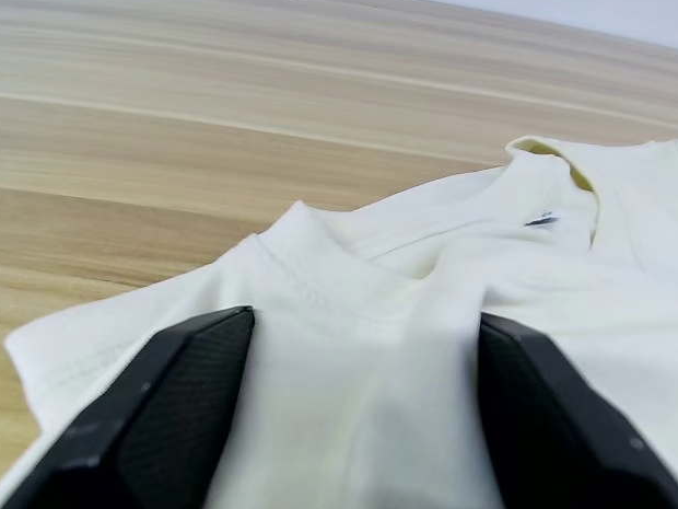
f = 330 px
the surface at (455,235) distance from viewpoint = 5in
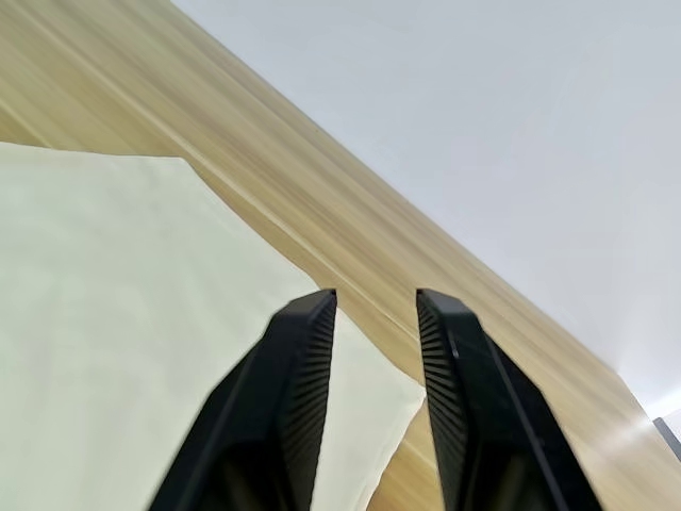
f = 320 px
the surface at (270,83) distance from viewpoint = 21in
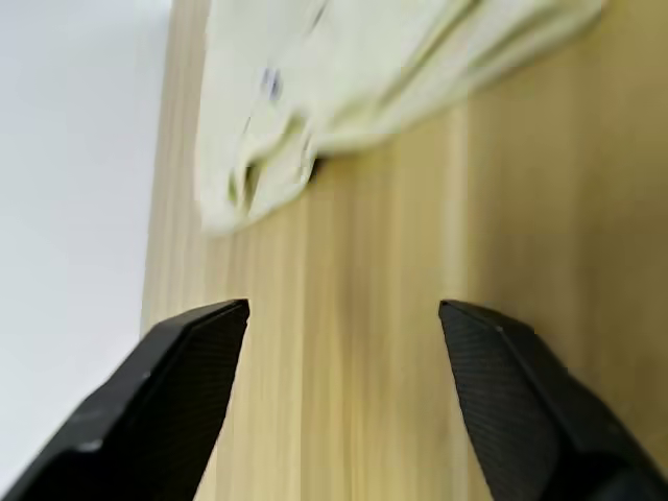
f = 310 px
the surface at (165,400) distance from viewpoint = 2in
